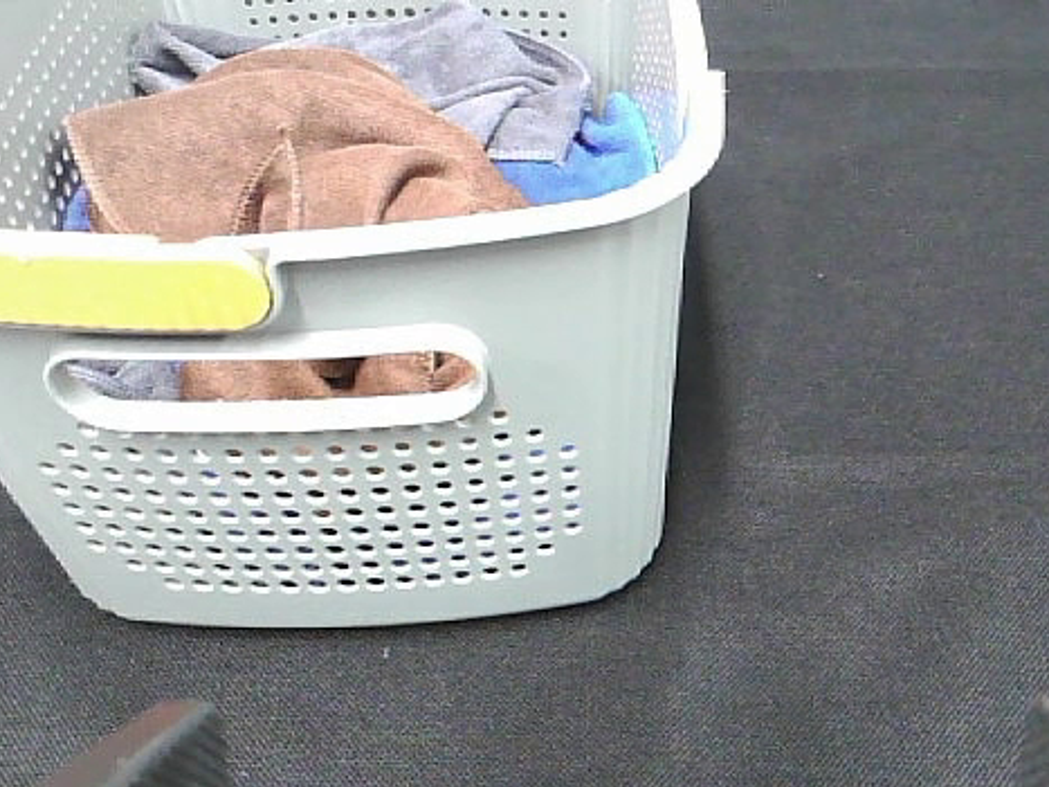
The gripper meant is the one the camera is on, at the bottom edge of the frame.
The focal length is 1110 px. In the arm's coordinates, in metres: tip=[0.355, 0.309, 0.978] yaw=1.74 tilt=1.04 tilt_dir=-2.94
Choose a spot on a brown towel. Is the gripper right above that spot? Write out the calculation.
Brown towel: at (295, 169)
Spot straight below the gripper: below the picture
Offset right in the picture ≈ -0.115 m
Offset up in the picture ≈ 0.274 m
Picture right, in the arm's axes = (cos(yaw), sin(yaw)) = (cos(1.74), sin(1.74)) = (-0.168, 0.986)
Picture up, in the arm's axes = (-sin(yaw), cos(yaw)) = (-0.986, -0.168)
Move = offset right × picture right + offset up × picture up = -0.115 × (-0.168, 0.986) + 0.274 × (-0.986, -0.168) = (-0.251, -0.159) m
New position = tip + move = (0.355, 0.309) + (-0.251, -0.159) = (0.104, 0.150) m
Distance to move = √((-0.251)² + (-0.159)²) = 0.297 m
Lined up (within 0.02 m)? 0.297 ≥ 0.02, so no
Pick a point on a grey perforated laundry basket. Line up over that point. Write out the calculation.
Grey perforated laundry basket: at (472, 250)
Spot straight below the gripper: below the picture
Offset right in the picture ≈ -0.040 m
Offset up in the picture ≈ 0.175 m
Picture right, in the arm's axes = (cos(yaw), sin(yaw)) = (cos(1.74), sin(1.74)) = (-0.168, 0.986)
Picture up, in the arm's axes = (-sin(yaw), cos(yaw)) = (-0.986, -0.168)
Move = offset right × picture right + offset up × picture up = -0.040 × (-0.168, 0.986) + 0.175 × (-0.986, -0.168) = (-0.166, -0.069) m
New position = tip + move = (0.355, 0.309) + (-0.166, -0.069) = (0.189, 0.240) m
Distance to move = √((-0.166)² + (-0.069)²) = 0.180 m
Lined up before moving (within 0.02 m)? 0.180 ≥ 0.02, so no
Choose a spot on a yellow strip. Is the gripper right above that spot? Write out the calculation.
Yellow strip: at (90, 286)
Spot straight below the gripper: below the picture
Offset right in the picture ≈ -0.133 m
Offset up in the picture ≈ 0.163 m
Picture right, in the arm's axes = (cos(yaw), sin(yaw)) = (cos(1.74), sin(1.74)) = (-0.168, 0.986)
Picture up, in the arm's axes = (-sin(yaw), cos(yaw)) = (-0.986, -0.168)
Move = offset right × picture right + offset up × picture up = -0.133 × (-0.168, 0.986) + 0.163 × (-0.986, -0.168) = (-0.138, -0.159) m
New position = tip + move = (0.355, 0.309) + (-0.138, -0.159) = (0.217, 0.150) m
Distance to move = √((-0.138)² + (-0.159)²) = 0.211 m
Lined up (within 0.02 m)? 0.211 ≥ 0.02, so no
